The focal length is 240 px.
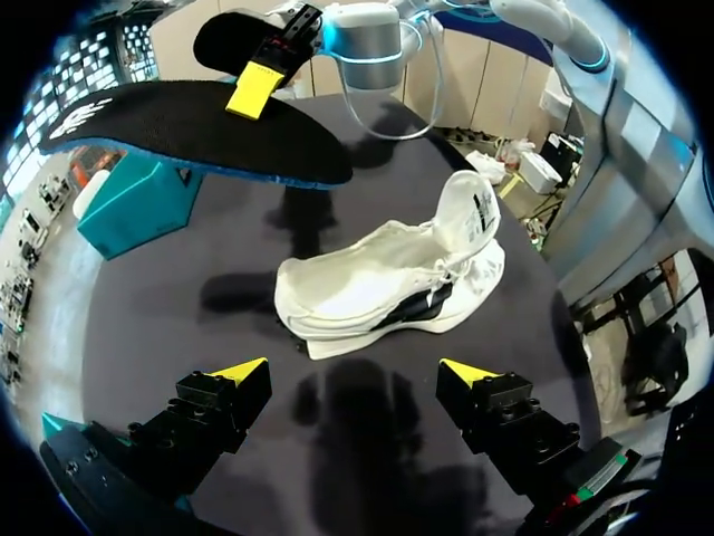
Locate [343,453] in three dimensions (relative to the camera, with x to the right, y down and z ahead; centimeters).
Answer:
(-1.3, 19.5, 20.2)

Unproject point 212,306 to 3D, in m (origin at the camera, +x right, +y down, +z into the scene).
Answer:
(-0.204, 0.047, 0.292)

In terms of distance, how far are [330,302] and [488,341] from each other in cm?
21.1

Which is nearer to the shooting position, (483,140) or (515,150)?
(515,150)

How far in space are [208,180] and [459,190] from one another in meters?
0.545

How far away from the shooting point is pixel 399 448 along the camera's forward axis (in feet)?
0.668

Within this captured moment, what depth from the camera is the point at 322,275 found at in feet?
0.729

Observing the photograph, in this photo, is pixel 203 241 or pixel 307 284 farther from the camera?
pixel 203 241

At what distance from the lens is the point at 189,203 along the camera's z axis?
0.394 m

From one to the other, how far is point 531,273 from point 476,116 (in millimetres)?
2472

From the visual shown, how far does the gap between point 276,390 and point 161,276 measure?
0.981 ft

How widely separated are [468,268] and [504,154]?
2.358 m

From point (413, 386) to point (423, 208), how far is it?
0.941ft

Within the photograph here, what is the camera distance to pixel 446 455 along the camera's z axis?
0.640 ft

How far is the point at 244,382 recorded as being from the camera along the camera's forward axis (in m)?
0.074

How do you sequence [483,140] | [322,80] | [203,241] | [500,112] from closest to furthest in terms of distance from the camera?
[203,241] → [322,80] → [500,112] → [483,140]

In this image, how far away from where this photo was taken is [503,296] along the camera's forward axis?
0.297 meters

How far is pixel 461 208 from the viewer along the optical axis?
19.1 cm

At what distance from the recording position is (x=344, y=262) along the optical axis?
23.2 cm

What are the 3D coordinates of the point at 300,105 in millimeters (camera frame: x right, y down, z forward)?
(-203, -626, 700)

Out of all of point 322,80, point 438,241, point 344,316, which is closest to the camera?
point 344,316

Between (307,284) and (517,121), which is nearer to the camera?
(307,284)

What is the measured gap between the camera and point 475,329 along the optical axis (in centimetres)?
27.3
